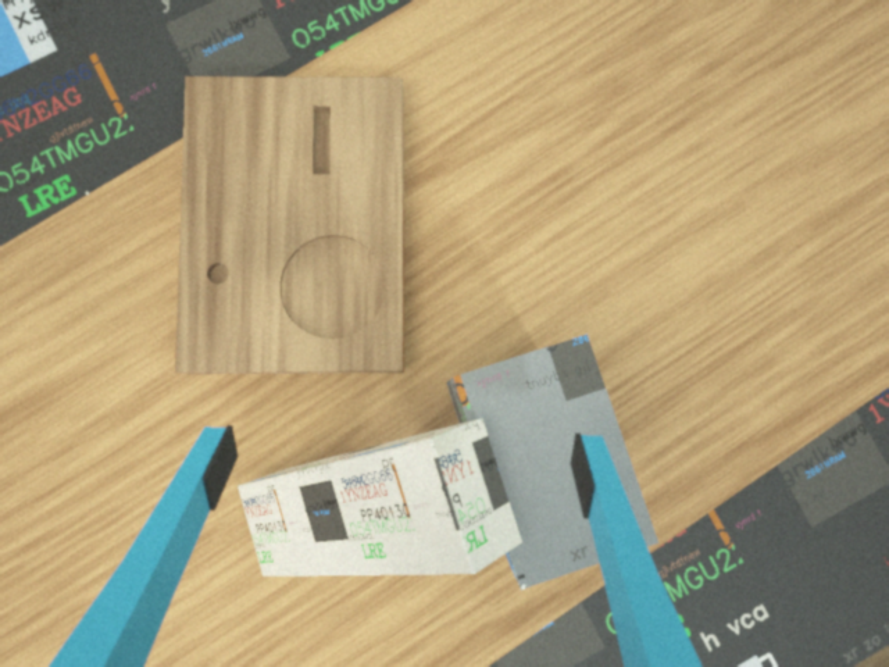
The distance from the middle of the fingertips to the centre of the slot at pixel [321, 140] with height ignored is 15 cm.
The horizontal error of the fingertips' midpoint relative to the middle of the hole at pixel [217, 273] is 12 cm.
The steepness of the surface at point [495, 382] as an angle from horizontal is 0°.
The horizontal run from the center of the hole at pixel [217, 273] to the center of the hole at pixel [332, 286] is 6 cm.
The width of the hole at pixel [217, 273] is 1 cm.
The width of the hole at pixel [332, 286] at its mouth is 5 cm.
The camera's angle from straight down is 6°.
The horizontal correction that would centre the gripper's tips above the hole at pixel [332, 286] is 8 cm.
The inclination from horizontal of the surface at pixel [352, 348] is 0°.
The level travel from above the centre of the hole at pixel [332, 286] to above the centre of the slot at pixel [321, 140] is 7 cm.
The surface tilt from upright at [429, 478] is 43°.
